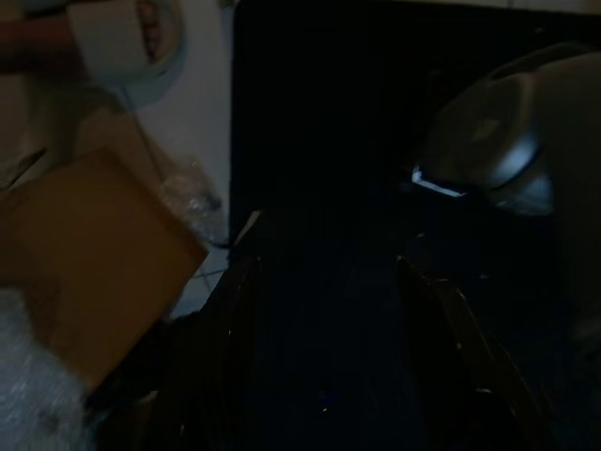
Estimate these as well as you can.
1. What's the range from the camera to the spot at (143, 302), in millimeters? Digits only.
580
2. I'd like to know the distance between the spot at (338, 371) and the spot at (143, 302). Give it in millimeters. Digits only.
497
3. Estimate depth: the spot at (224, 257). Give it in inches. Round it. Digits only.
31
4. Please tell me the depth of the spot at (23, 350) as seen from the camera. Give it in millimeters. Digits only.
441
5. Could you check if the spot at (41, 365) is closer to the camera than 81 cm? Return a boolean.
true
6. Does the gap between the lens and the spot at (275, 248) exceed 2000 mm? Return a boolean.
false
